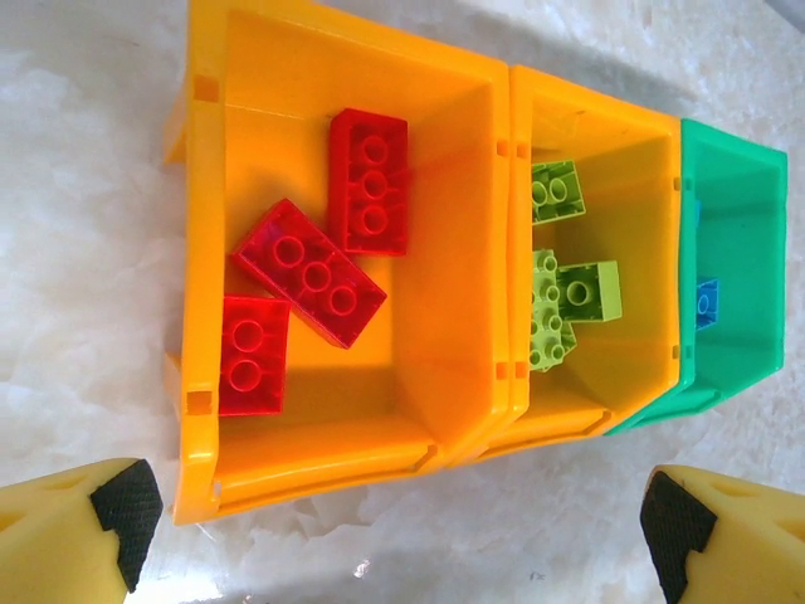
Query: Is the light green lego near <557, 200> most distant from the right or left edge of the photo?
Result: left
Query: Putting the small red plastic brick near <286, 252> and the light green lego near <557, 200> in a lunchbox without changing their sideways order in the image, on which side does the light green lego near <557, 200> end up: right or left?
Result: right
